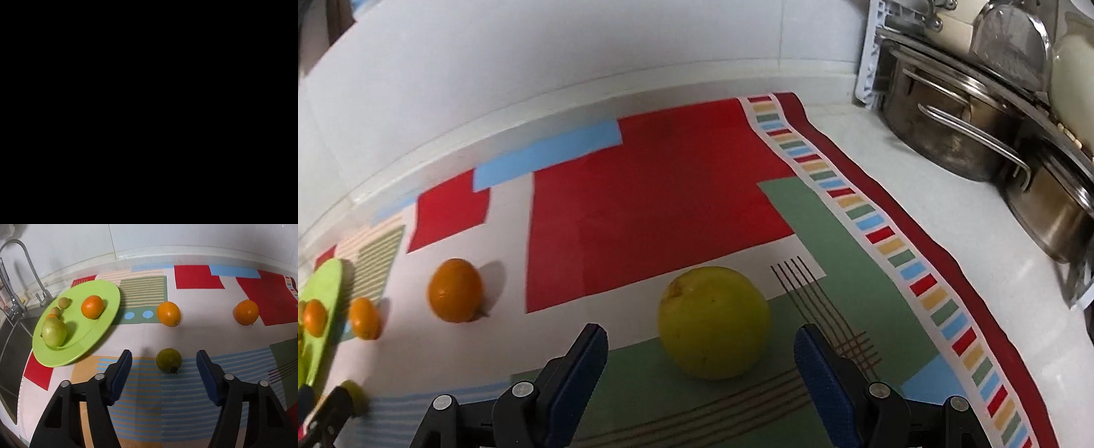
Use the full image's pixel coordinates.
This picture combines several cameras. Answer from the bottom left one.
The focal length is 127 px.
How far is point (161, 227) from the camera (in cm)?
23.8
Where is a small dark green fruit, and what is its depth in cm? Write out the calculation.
Pixel: (168, 360)
Opposite edges: (155, 361), (182, 361)
Size in pixels = 182 − 155 = 27 px
True size ≈ 2.8 cm
Depth = focal length × true size ÷ size in pixels = 127 × 2.8 ÷ 27 = 13.2 cm
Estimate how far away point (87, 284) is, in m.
0.261
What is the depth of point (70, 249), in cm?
24.9
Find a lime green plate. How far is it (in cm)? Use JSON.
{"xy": [99, 336], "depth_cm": 15.7}
